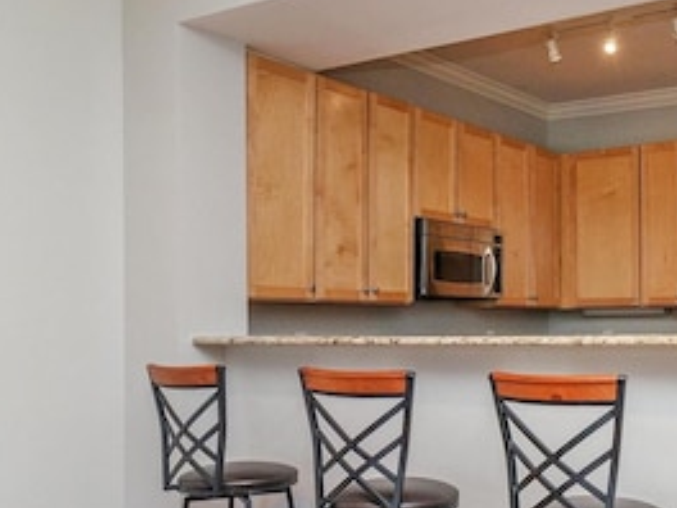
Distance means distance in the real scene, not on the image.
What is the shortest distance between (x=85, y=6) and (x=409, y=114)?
1619mm

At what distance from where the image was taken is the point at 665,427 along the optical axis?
244cm

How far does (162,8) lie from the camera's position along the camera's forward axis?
12.2ft

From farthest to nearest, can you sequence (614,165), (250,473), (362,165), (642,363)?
(614,165), (362,165), (250,473), (642,363)

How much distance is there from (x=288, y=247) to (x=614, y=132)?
3.06 meters

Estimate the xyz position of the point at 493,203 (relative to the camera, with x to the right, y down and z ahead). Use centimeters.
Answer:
(92, -29, 533)

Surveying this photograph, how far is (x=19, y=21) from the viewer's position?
3548 millimetres

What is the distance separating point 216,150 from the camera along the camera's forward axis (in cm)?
371

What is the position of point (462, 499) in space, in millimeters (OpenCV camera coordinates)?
(403, 799, 2876)

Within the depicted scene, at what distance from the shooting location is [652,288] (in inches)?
215

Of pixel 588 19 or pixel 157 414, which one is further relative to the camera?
pixel 588 19

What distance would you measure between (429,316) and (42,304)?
7.59 feet

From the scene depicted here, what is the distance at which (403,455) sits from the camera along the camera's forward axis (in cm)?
244

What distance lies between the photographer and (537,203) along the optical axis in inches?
225

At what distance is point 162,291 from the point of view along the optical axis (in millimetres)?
3584

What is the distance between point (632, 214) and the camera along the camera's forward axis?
5.61 meters

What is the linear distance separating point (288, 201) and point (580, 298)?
8.51 ft

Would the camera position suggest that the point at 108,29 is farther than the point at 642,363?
Yes

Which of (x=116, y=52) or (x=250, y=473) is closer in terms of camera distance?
(x=250, y=473)

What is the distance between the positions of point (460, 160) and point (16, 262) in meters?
2.50

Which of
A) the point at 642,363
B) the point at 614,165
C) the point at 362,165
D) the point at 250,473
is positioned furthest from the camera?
the point at 614,165

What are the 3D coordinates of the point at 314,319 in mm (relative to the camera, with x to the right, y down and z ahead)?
(-107, 329, 4553)

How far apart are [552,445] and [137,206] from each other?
1927 millimetres
